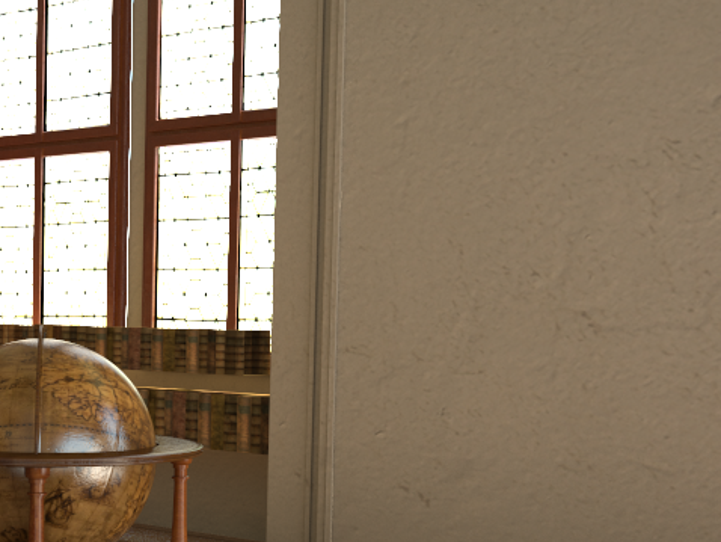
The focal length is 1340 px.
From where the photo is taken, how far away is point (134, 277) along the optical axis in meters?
9.71

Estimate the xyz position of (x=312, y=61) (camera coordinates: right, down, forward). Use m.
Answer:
(-0.28, -1.19, 7.81)

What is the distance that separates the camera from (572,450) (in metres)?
6.72

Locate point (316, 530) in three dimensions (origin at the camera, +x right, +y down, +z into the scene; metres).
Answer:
(-0.25, 1.49, 7.64)

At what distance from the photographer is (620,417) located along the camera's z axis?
6.60 m

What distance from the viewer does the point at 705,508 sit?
635 centimetres

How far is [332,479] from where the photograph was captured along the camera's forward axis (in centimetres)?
749

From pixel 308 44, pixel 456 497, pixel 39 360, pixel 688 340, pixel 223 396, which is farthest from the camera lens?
pixel 223 396

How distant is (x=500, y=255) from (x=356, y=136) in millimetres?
1117

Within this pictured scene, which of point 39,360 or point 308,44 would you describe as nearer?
point 39,360

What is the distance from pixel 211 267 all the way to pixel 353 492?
97.7 inches

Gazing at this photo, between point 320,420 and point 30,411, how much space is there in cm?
298

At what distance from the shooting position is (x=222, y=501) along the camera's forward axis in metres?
9.16

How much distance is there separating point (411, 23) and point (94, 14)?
3523 millimetres

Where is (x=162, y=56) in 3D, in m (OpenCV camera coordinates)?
(-1.42, -1.52, 9.64)

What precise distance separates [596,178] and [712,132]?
1.92 feet

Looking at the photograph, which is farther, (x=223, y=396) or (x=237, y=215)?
(x=237, y=215)

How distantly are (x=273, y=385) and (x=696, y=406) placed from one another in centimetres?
253

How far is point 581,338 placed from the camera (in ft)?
22.1

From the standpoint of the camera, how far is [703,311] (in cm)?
642

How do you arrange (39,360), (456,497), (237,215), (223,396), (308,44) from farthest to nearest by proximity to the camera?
(237,215) > (223,396) > (308,44) > (456,497) > (39,360)

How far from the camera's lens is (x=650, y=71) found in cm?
663

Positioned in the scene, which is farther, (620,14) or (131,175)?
(131,175)
